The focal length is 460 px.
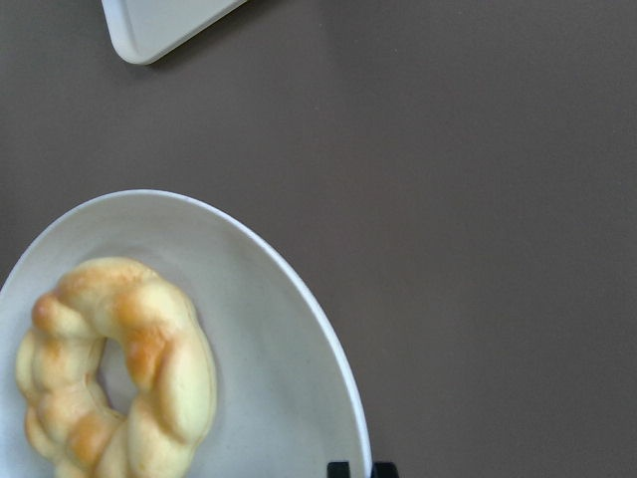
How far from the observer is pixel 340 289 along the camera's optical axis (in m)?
0.307

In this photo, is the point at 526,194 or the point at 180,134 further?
the point at 180,134

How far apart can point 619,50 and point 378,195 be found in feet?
0.486

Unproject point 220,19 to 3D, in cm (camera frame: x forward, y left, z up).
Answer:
(34.1, 7.4, 16.2)

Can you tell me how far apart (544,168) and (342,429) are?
17.5 centimetres

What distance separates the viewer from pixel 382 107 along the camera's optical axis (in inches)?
11.46

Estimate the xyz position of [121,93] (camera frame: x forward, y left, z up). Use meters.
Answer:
(0.386, 0.166, 0.121)

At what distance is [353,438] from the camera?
0.650 feet

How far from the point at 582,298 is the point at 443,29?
0.173 meters

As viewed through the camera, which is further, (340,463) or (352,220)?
(352,220)

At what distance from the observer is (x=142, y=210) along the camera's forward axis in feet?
0.693

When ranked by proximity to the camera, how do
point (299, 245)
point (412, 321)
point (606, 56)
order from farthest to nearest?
point (299, 245) > point (412, 321) > point (606, 56)

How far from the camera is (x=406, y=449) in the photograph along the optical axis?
11.49 inches

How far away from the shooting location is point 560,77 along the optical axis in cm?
24.8

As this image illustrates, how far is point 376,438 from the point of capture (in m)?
0.300

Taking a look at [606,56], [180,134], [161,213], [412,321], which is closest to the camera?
[161,213]

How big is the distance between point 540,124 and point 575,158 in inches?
1.02

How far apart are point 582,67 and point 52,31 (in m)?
0.436

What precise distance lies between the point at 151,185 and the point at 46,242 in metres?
0.158

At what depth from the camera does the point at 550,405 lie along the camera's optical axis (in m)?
0.256

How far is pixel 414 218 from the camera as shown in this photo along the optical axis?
0.285 m

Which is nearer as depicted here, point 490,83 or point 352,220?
point 490,83

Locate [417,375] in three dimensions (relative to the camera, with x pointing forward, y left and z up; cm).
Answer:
(28.7, -6.1, -8.6)
